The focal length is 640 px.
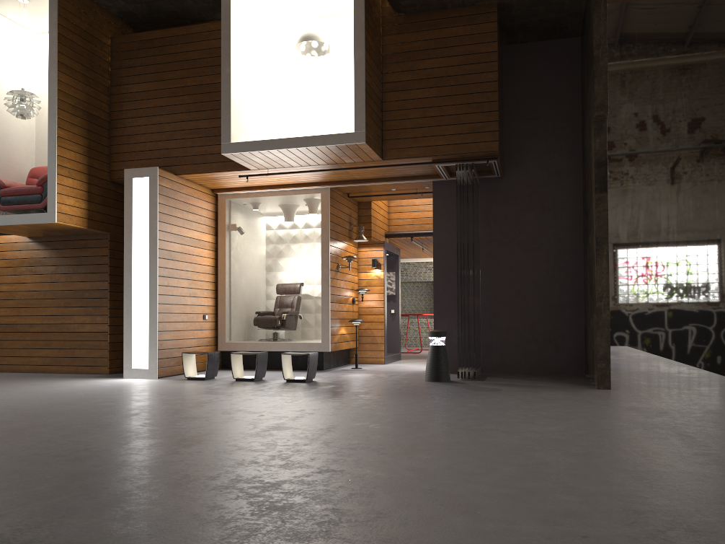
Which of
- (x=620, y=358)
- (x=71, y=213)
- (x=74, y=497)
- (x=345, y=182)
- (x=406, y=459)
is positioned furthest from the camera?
(x=620, y=358)

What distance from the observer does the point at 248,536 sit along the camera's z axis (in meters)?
2.43

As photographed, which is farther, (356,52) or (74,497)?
(356,52)

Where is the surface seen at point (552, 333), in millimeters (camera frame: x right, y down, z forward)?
(2863, 930, 9577)

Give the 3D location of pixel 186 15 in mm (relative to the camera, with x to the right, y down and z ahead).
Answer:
(-2838, -4119, 10512)

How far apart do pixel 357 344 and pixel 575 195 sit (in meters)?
4.27

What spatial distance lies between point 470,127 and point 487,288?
2.54 metres

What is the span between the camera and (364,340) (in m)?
12.0

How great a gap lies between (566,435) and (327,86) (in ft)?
23.7

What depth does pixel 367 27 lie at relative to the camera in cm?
838

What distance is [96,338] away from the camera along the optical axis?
10.1 meters

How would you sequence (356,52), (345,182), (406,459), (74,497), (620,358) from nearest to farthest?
(74,497) → (406,459) → (356,52) → (345,182) → (620,358)

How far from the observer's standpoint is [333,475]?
3383 mm

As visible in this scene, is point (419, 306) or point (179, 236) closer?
point (179, 236)

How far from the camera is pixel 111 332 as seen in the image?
33.0 ft

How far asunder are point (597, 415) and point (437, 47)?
5.63 metres

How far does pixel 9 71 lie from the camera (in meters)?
10.2

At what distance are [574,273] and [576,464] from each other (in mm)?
6339

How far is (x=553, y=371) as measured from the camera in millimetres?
9536

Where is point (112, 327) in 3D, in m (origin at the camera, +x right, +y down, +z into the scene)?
(-3.96, 0.88, 10.09)

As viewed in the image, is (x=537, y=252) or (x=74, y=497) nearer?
(x=74, y=497)

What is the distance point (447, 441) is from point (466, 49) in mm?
6170

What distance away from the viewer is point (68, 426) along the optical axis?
5.03m
